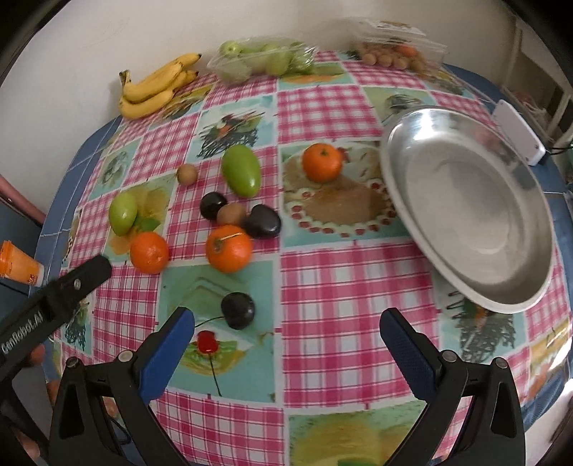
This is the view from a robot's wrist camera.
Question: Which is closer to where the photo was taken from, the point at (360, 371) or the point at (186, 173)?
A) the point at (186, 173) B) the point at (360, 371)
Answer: B

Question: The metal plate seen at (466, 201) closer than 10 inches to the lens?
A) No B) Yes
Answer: B

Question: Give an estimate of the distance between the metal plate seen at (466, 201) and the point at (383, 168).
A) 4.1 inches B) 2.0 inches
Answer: A

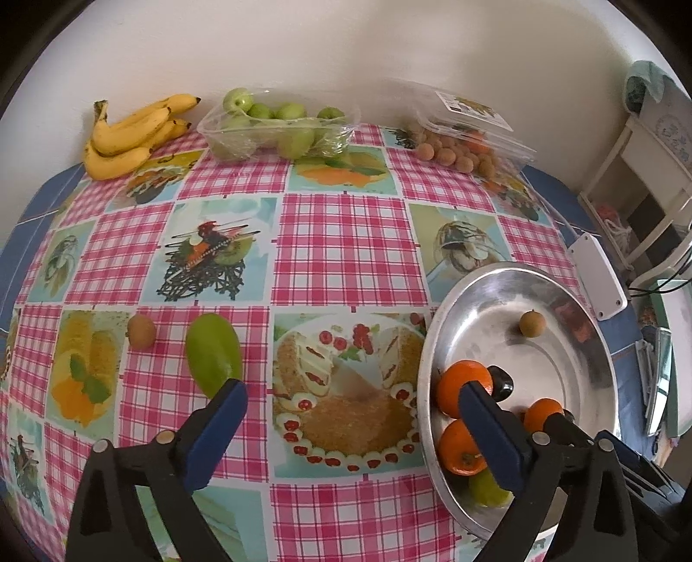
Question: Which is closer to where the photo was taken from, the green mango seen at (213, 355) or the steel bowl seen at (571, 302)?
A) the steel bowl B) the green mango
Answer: B

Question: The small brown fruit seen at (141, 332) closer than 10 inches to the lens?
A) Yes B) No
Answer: A

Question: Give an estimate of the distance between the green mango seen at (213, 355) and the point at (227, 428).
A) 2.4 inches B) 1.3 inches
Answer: A

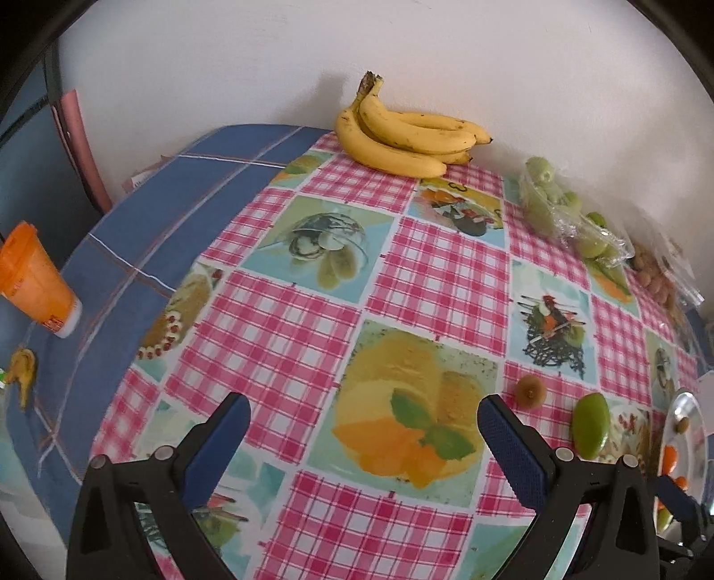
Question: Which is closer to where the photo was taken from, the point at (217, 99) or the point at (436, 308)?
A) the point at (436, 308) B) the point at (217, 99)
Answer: A

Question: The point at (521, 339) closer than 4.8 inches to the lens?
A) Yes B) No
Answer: B

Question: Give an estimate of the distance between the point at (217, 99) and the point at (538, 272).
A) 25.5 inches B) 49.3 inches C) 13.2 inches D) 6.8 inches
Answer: A

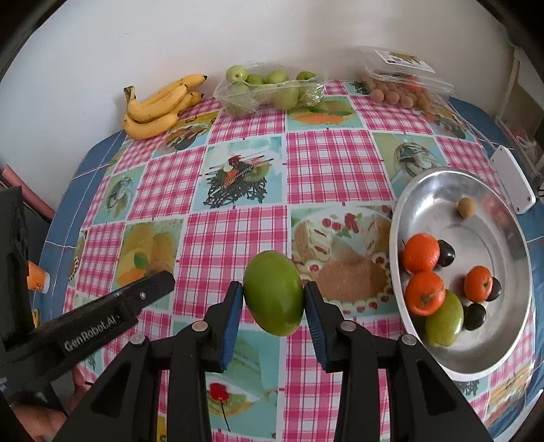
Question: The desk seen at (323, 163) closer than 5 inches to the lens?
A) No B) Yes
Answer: A

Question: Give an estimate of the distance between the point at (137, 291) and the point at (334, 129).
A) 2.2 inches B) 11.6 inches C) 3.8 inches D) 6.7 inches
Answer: B

